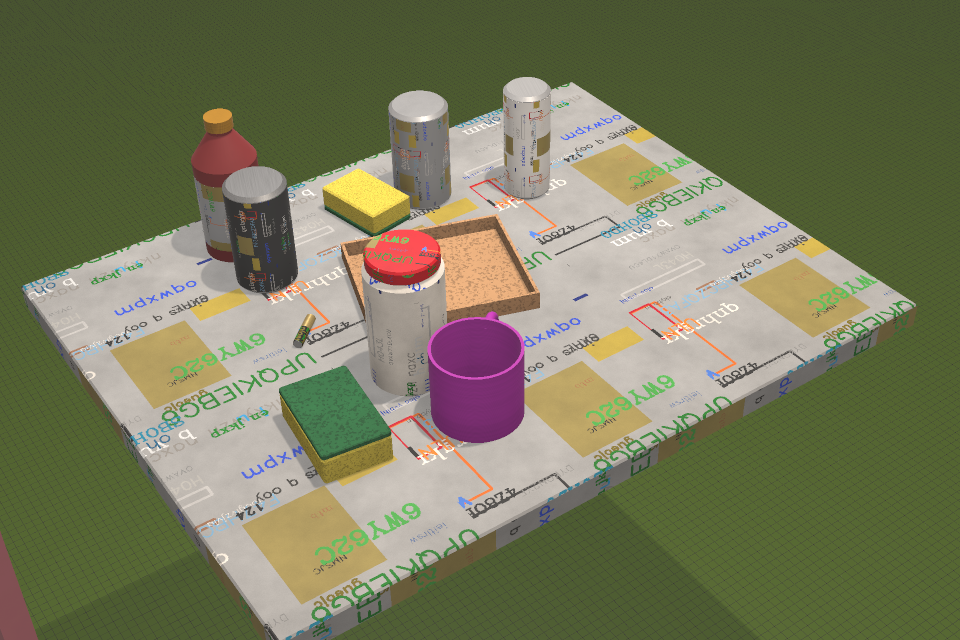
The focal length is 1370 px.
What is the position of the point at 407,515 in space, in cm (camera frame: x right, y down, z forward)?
(-6.4, 17.1, 120.4)

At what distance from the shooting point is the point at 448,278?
146.6 cm

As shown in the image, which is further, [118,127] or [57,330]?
[118,127]

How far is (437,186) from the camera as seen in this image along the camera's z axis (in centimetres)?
155.5

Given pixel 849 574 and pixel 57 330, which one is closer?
pixel 57 330

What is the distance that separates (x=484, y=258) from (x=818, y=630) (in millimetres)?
924

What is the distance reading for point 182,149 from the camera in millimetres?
3161

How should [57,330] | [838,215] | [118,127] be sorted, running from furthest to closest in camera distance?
[118,127], [838,215], [57,330]

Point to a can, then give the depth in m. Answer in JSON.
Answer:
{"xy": [526, 137], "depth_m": 1.529}

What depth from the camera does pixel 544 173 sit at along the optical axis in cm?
156.9

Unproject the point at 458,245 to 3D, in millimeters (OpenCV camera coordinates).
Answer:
(-24, -82, 1512)

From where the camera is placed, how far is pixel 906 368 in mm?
2516

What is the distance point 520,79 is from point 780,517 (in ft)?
3.35

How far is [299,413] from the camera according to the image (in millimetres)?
1256

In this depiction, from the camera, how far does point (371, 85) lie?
3377mm

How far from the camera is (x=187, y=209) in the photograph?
2969 mm

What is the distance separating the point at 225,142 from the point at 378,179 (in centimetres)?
20.5

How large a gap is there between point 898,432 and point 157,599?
1275 mm
